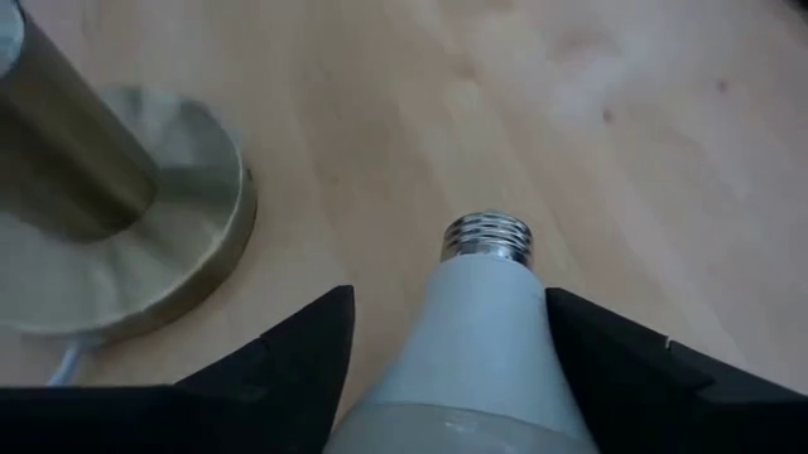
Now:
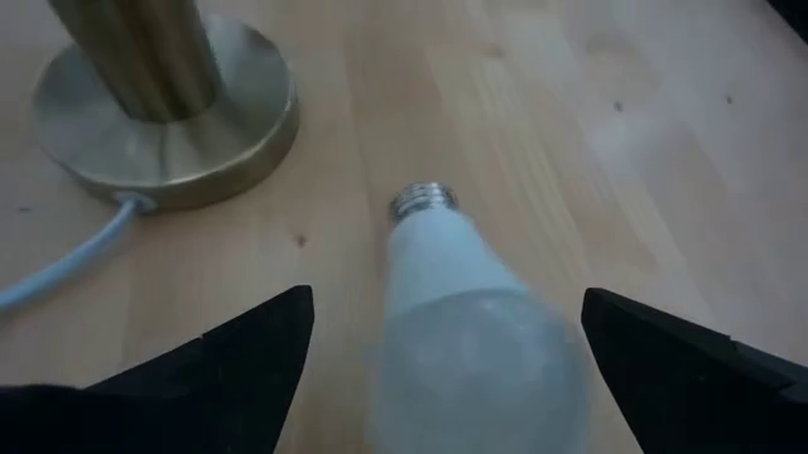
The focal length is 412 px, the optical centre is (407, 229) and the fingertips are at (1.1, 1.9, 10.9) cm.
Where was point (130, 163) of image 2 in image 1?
[82, 298]
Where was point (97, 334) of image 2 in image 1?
out of view
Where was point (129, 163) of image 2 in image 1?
[80, 298]
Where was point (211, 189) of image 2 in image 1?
[183, 302]
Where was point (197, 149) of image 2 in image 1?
[157, 256]
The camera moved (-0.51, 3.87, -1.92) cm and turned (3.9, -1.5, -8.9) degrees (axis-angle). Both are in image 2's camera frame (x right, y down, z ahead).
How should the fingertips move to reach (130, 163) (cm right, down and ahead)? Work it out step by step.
Match in image 1: (82, 298)
Lens distortion: small
With the camera's turn undone = (82, 298) rotated by (-3.9, 1.5, 8.9) degrees = (87, 275)
Disparity in y = 275 - 163 = 112 px
Pixels from centre = 275 - 229 = 46 px
Depth = (focal length · move down - pixels from centre · move ahead) / disparity = (412 · 3.87 - 46 · (-1.92)) / 112 = (1594.44 - (-88.32)) / 112 = 1682.76 / 112 = 15.0 cm
Right of the camera = (x - centre x) · depth / focal length = (130 - 407) · 15.0 / 412 = -10.1 cm
Down from the camera = (y - centre y) · depth / focal length = (163 - 229) · 15.0 / 412 = -2.4 cm
Offset = (right, down, depth) - fingertips = (-10.1, -2.4, 15.0) - (1.1, 1.9, 10.9) = (-11.2, -4.3, 4.1) cm
Would closing now pinch that exact spot? no
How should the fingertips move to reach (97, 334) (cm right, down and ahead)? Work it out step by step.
Match in image 1: out of view, so can't triangulate
Depth by eye ≈ 13.0 cm
Right of the camera = (x - centre x) · depth / focal length = (97 - 407) · 13.0 / 412 = -9.8 cm
Down from the camera = (y - centre y) · depth / focal length = (334 - 229) · 13.0 / 412 = 3.3 cm
Offset = (right, down, depth) - fingertips = (-9.8, 3.3, 13.0) - (1.1, 1.9, 10.9) = (-10.9, 1.4, 2.1) cm
Would closing now pinch that exact spot? no
